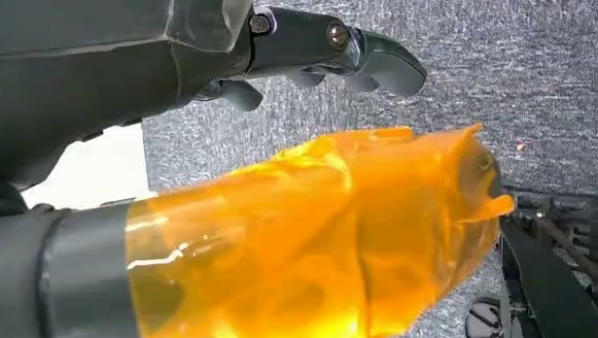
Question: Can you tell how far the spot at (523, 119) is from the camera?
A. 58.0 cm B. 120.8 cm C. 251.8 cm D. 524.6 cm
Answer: A

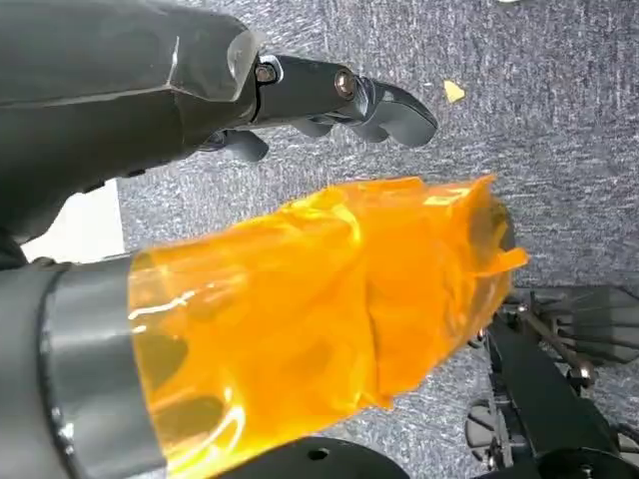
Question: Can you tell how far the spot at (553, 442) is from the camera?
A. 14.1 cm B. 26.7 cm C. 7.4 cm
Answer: B

